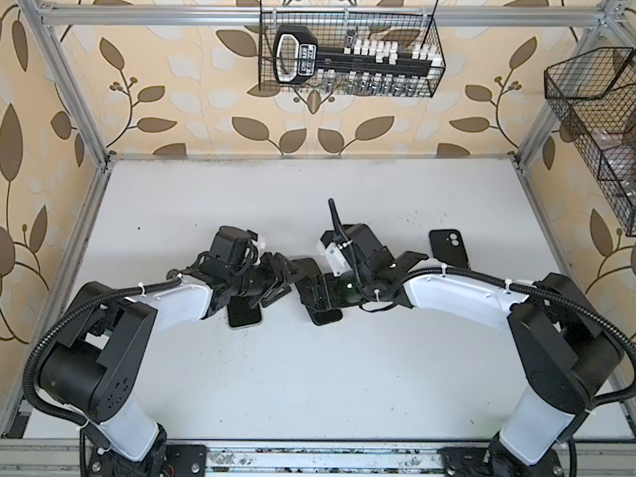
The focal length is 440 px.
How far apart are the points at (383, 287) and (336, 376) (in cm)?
28.2
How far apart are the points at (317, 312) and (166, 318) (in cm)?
32.7
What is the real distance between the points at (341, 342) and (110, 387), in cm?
54.0
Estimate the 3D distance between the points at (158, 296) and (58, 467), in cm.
46.3
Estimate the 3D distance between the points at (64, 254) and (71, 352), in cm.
68.5
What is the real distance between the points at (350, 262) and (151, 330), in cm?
34.9
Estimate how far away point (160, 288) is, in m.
0.592
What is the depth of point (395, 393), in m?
0.846
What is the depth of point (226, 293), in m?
0.720
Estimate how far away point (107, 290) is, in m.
0.514
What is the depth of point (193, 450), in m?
0.766
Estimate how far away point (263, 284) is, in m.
0.815
